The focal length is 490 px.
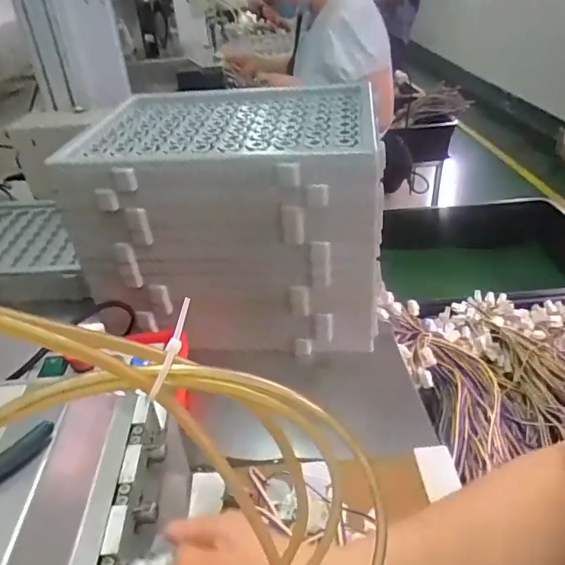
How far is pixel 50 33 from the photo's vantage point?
1.028m

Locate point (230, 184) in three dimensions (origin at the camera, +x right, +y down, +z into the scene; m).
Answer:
(-0.059, -0.112, 0.553)

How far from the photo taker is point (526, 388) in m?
0.785

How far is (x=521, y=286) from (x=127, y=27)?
52.35 inches

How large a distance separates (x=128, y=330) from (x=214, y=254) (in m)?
0.179

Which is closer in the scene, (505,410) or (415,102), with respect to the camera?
(505,410)

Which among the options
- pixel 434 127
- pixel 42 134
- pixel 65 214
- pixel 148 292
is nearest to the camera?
pixel 65 214

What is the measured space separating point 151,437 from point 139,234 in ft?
1.106

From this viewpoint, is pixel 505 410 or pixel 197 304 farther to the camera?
pixel 505 410

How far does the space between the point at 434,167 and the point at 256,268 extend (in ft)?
5.838

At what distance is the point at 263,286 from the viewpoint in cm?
65.4

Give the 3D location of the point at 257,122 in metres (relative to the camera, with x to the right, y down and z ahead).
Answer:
(-0.035, -0.223, 0.678)

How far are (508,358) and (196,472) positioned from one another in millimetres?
637

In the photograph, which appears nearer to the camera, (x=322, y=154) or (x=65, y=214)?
(x=322, y=154)

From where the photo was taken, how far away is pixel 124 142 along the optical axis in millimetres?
658

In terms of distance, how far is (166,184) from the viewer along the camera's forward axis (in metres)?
0.573

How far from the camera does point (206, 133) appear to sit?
2.144ft

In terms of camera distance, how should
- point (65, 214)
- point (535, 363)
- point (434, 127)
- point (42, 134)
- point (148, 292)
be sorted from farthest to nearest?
point (434, 127) > point (42, 134) > point (535, 363) > point (148, 292) > point (65, 214)

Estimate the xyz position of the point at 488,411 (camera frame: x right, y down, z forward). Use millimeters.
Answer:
(293, 183, 691)

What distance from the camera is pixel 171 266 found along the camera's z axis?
651 millimetres

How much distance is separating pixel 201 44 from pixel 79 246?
110.0 centimetres

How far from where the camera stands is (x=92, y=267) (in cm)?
65.7

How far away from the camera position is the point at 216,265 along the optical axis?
25.22 inches
